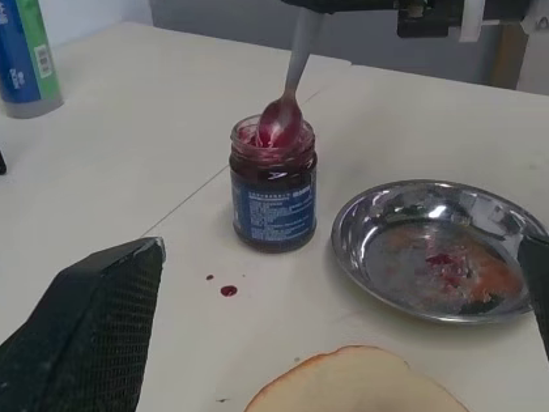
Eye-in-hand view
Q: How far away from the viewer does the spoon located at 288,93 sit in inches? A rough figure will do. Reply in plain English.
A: Its depth is about 13 in.
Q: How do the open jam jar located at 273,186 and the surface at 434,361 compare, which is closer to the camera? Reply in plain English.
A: The surface at 434,361, I think.
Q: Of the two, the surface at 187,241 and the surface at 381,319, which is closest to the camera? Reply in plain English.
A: That's the surface at 381,319.
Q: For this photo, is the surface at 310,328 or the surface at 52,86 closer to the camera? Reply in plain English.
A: The surface at 310,328 is closest.
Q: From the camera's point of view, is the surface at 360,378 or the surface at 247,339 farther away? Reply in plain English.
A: That's the surface at 247,339.
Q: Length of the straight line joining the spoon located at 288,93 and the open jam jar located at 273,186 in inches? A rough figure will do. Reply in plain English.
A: Looks like 2 in.
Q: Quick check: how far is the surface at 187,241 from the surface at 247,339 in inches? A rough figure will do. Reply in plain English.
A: About 4 in apart.
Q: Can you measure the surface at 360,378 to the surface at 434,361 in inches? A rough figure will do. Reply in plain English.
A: ~2 in
